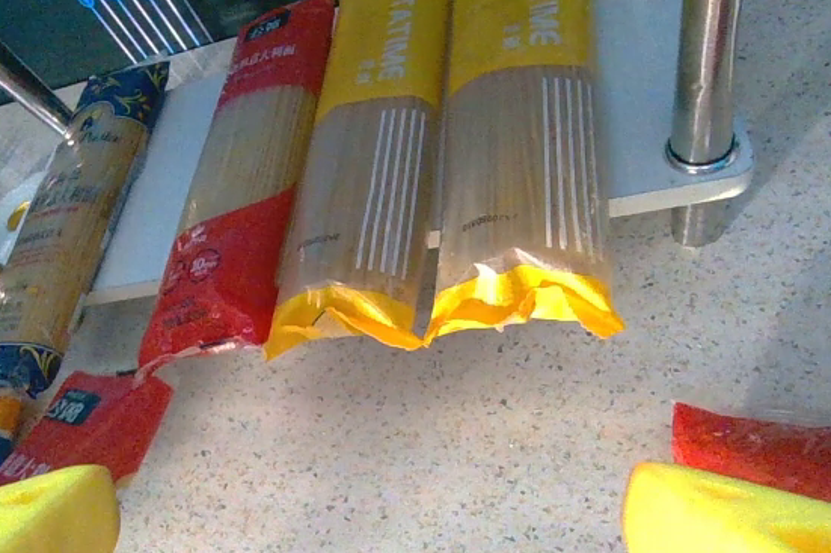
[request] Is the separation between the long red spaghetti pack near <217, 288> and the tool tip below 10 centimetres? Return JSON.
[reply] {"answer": false}
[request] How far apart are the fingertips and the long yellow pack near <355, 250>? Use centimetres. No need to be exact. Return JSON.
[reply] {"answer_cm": 19}
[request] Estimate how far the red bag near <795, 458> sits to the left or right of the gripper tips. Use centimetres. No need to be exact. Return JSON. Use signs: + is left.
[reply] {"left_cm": -16}
